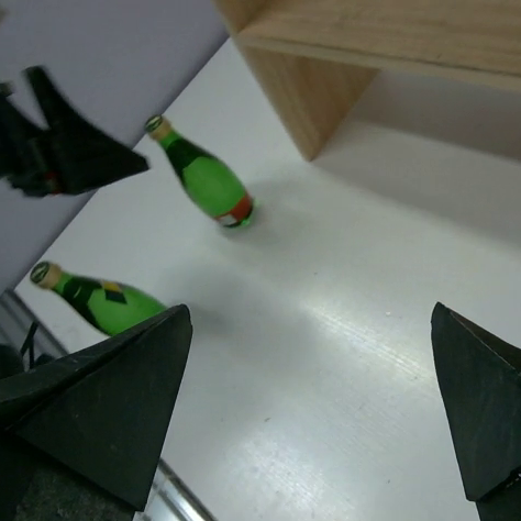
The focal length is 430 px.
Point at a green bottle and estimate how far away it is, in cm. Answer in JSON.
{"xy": [113, 307], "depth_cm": 49.1}
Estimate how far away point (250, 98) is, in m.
0.756
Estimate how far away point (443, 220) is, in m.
0.512
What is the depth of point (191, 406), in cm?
51.8
